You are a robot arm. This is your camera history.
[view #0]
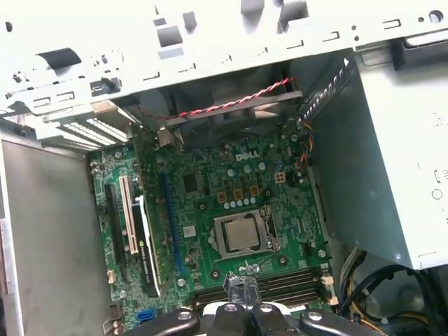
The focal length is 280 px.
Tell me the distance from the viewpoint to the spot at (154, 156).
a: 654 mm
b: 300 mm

b

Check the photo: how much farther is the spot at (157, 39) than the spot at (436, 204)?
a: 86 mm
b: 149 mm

b

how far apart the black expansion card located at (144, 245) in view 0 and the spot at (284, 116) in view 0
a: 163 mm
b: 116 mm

a

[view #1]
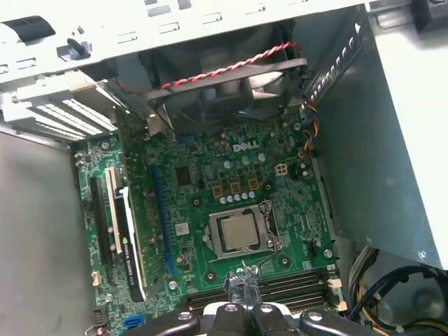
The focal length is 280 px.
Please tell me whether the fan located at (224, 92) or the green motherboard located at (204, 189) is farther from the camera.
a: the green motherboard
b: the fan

a

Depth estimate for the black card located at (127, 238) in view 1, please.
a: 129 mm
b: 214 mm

b

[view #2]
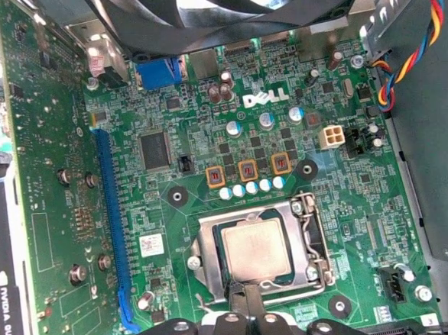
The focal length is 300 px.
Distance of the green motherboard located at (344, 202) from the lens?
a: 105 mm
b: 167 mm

b

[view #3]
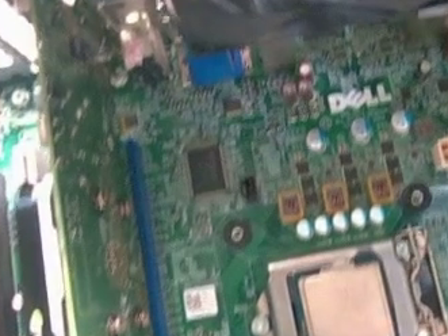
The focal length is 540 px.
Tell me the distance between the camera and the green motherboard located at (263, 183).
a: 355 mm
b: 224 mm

b

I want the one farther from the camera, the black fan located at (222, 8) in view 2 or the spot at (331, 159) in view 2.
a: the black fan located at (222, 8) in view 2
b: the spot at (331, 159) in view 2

b

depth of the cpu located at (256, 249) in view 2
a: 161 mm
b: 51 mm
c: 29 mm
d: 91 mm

a

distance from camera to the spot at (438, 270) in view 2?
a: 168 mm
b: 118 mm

a

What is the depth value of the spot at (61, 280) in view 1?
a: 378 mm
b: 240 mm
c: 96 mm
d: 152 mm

b

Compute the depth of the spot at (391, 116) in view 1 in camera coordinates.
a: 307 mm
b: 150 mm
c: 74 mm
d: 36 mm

b

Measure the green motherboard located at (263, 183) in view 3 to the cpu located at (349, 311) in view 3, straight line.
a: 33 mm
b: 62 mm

b

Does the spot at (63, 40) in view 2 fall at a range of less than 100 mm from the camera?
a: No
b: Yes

a

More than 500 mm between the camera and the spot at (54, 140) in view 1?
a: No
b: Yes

a

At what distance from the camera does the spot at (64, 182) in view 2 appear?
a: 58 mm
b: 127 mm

b

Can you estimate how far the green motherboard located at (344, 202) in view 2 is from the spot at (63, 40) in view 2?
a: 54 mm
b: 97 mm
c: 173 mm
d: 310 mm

c

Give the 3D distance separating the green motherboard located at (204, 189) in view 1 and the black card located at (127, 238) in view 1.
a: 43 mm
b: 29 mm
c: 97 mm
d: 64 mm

c

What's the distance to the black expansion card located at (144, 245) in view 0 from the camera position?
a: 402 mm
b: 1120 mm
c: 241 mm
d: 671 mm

c

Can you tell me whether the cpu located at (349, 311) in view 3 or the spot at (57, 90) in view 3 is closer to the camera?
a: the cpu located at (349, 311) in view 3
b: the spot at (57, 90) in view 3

b

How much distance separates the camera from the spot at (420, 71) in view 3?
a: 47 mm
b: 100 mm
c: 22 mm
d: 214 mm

d

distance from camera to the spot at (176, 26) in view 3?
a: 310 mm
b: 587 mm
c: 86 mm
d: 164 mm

d

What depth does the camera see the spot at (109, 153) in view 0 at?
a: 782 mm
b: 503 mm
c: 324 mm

c

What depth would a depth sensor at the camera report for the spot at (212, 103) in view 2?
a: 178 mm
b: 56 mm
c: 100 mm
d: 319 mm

a

